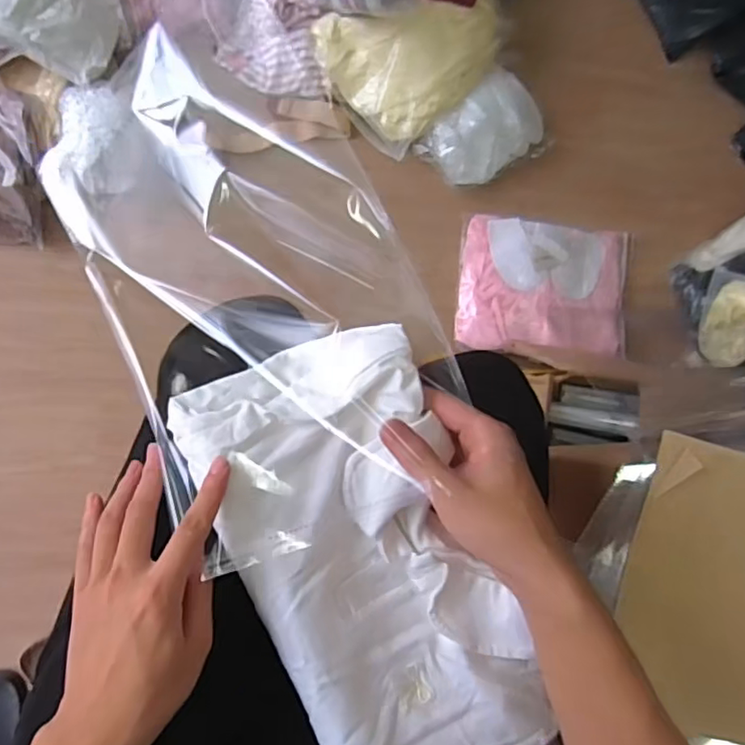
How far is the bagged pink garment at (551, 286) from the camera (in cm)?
106.7
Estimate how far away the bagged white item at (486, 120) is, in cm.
106.4
